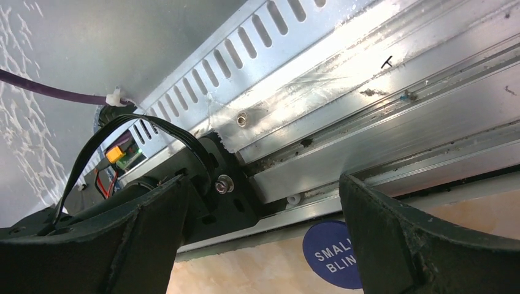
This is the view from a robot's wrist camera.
In the photo, does the round blue token appear to the left of the hand?
No
